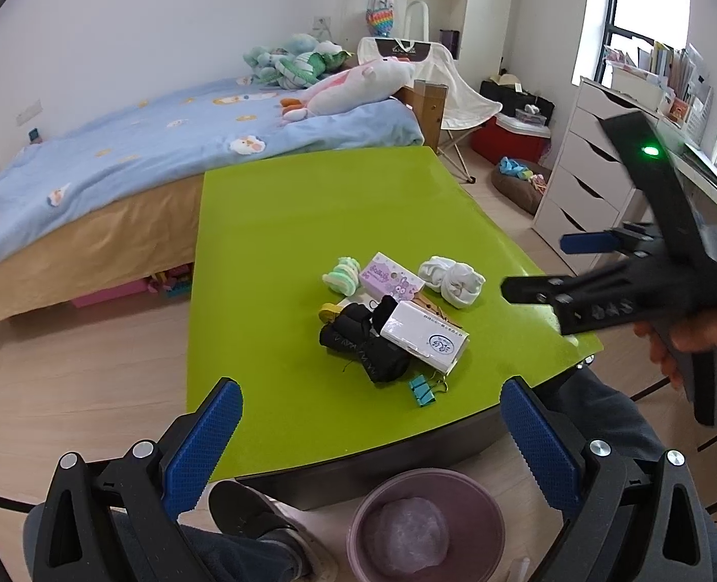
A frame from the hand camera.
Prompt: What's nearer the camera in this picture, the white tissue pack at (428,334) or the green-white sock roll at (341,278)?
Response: the white tissue pack

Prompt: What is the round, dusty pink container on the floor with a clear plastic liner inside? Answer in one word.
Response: Bin

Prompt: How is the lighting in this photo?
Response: Bright and fairly even

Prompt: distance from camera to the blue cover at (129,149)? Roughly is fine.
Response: 0.68 m

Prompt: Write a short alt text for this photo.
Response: Small items are piled on a green tabletop in a bedroom, with black and blue grippers in the foreground.

